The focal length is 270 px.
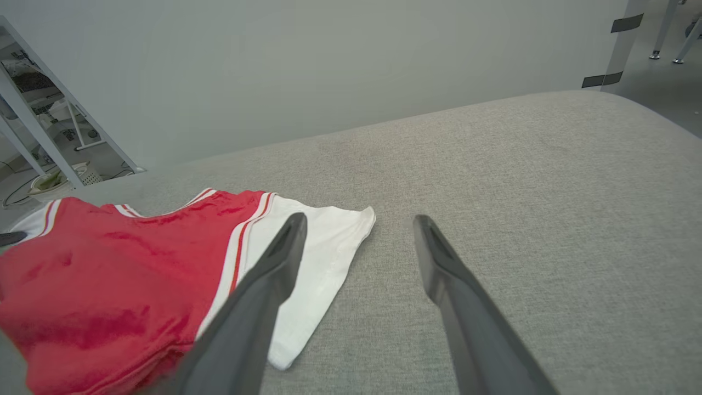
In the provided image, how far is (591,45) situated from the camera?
17.40 inches

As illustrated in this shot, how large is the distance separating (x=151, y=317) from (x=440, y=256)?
7.38 inches

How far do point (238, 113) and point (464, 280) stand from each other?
659 mm

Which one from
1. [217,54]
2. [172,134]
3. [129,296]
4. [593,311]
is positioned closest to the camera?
[593,311]

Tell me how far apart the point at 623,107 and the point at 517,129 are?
13.8 cm

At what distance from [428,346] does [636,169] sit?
0.791 feet

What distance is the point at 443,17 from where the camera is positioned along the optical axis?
44.2 centimetres

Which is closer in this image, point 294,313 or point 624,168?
point 294,313

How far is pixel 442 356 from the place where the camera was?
0.504 ft

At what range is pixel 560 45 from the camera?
0.45m

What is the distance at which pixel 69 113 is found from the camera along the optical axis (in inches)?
74.81

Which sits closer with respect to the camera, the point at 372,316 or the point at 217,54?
the point at 372,316

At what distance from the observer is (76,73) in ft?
1.95

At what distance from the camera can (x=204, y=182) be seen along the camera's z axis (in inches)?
14.27

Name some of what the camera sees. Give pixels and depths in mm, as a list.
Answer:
- pale wall (329, 72): 529 mm

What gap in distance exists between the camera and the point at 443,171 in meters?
0.27

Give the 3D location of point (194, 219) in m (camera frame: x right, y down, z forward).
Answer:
(-0.165, 0.024, 0.281)

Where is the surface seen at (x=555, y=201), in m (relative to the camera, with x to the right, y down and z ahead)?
(0.166, 0.003, 0.213)
